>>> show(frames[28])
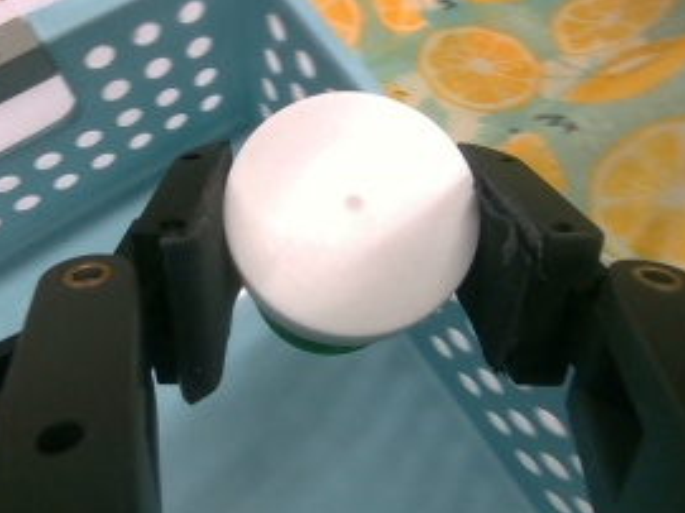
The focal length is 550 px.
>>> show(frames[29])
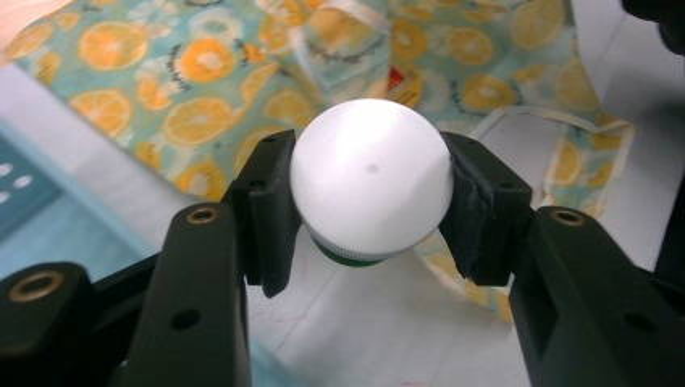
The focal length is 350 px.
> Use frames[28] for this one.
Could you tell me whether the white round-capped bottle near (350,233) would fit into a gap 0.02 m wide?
no
